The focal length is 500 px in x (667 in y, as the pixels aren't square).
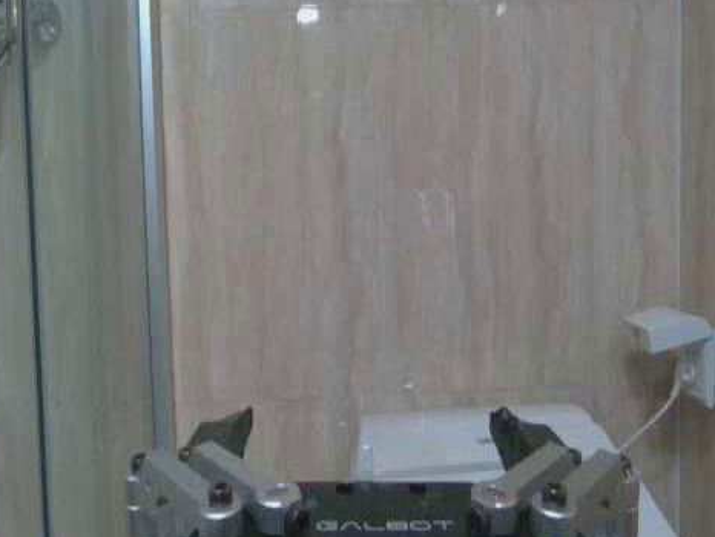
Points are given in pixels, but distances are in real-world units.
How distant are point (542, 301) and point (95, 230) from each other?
86.5 centimetres

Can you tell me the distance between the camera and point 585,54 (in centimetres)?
104.8

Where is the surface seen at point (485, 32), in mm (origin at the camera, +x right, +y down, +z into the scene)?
(263, -368, 1043)

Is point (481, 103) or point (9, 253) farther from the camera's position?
point (481, 103)

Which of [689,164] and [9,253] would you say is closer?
[9,253]

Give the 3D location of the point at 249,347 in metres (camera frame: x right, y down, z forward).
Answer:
(-0.231, 0.124, 1.046)

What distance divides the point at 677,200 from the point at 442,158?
0.507 m

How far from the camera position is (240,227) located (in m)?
1.049

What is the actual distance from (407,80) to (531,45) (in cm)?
26.6

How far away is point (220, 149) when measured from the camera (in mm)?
1050

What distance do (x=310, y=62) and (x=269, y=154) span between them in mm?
169

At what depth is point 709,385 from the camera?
0.939m

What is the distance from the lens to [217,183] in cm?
105.0

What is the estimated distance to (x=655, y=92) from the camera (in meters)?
1.055

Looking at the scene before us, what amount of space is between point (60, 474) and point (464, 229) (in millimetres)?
788

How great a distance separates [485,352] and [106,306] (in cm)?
73.9

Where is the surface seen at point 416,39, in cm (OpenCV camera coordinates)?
(11.9, -35.8, 104.2)

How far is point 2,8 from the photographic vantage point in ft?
1.949

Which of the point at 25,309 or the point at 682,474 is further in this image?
the point at 682,474

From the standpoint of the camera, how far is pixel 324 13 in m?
1.045

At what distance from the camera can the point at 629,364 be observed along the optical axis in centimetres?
107.1
